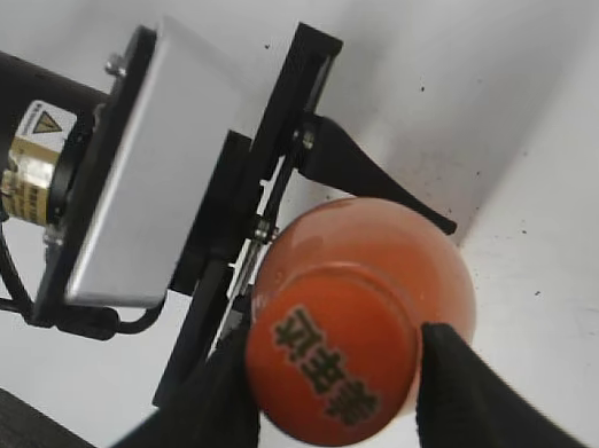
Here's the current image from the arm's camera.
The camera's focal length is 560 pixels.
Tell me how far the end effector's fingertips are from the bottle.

0.033 m.

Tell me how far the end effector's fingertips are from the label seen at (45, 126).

0.134 m.

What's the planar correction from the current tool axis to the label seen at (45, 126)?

0.094 m to the left; 0.035 m up.

